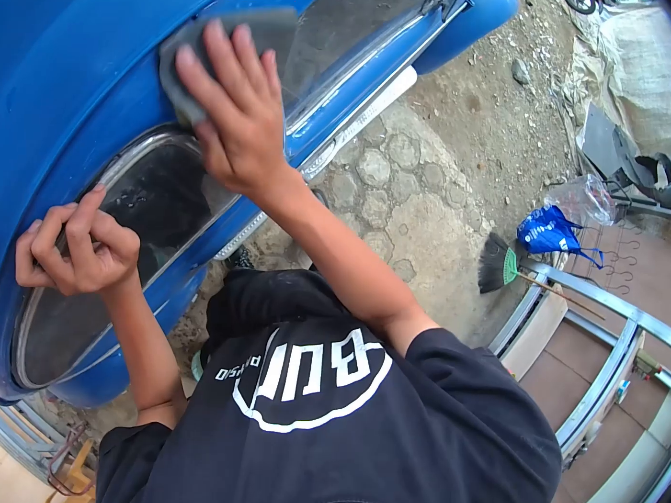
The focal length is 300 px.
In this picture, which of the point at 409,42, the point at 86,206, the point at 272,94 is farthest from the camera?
the point at 409,42

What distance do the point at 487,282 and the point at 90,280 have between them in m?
1.926

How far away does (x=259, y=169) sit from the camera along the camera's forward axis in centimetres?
23.6

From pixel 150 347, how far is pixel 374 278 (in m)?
0.267

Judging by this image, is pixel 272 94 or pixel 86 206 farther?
pixel 272 94

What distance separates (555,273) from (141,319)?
204.5cm

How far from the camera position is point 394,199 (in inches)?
58.42

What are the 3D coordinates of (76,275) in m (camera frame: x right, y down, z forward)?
(-0.179, 0.017, 0.146)

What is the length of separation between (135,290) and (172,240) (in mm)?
183

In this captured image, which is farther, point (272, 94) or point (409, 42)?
point (409, 42)

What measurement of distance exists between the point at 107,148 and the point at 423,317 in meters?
0.353

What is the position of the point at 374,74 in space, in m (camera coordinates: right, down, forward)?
(0.098, -0.373, 0.543)

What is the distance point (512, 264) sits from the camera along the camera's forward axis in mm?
1619

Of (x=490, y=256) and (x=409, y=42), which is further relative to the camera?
(x=490, y=256)

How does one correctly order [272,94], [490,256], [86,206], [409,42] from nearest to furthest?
[86,206] → [272,94] → [409,42] → [490,256]

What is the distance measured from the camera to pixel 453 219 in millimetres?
1604

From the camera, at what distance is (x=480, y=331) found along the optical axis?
1.739m

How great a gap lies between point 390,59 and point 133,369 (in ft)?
2.417

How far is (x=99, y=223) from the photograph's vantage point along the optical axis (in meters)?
0.154

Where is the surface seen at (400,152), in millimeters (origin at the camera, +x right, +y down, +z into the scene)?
(348, -506, 1436)

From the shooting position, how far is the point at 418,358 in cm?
26.9

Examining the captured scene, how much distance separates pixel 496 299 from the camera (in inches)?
67.56

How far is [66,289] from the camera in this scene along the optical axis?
5.78 inches
